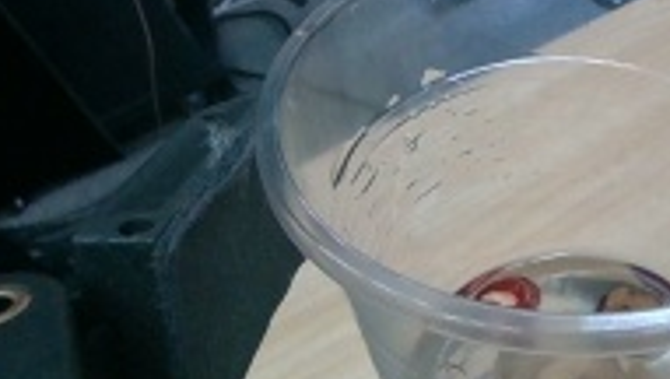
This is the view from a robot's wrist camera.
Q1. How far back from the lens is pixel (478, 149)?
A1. Approximately 13.5 cm

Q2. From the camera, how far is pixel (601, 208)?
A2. Approximately 14.1 cm

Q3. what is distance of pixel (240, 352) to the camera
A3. Approximately 9.0 cm

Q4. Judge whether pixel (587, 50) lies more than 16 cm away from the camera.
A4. No

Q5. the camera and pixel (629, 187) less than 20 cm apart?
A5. Yes

